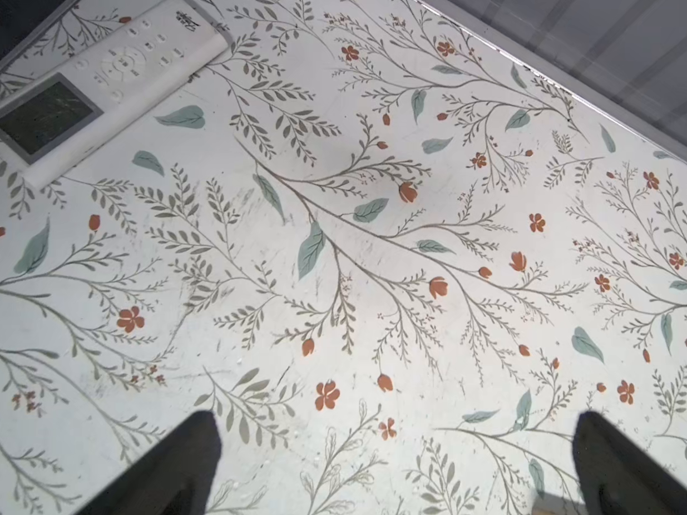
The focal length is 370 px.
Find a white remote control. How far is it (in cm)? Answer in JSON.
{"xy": [92, 96], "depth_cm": 24.4}
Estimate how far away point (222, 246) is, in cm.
25.3
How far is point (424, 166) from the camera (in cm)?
31.2
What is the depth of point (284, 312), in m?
0.251
